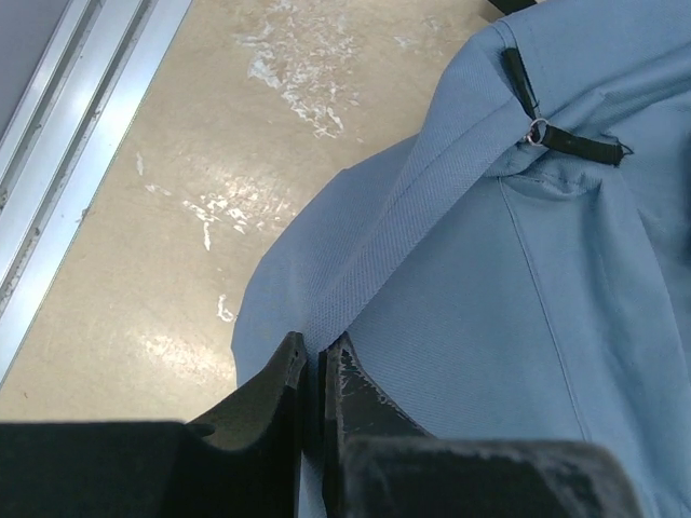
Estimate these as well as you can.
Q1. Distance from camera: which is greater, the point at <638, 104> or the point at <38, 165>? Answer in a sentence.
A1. That would be the point at <38, 165>.

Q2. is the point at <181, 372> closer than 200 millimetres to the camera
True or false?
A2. False

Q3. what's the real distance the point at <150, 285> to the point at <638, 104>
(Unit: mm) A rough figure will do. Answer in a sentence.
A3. They're about 309 millimetres apart.

